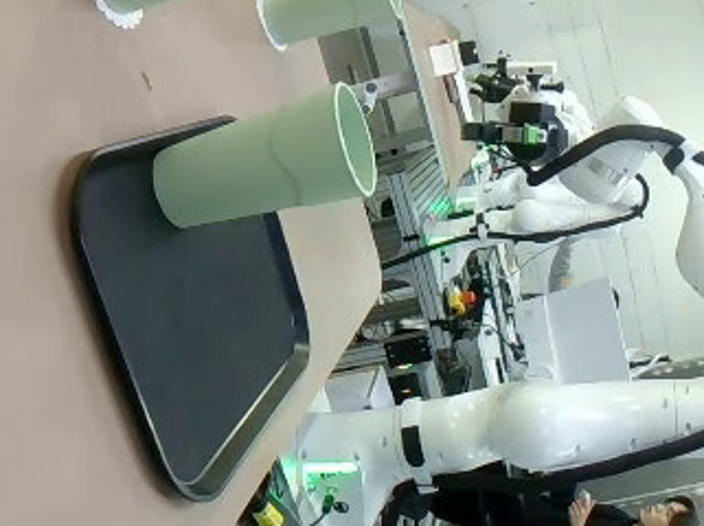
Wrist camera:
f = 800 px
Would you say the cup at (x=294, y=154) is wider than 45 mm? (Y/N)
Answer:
Y
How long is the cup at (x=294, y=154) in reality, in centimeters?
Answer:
17.1
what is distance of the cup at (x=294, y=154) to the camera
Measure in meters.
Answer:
0.553
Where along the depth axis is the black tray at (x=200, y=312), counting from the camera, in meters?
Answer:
0.633
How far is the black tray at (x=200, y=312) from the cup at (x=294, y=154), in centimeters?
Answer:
16.0
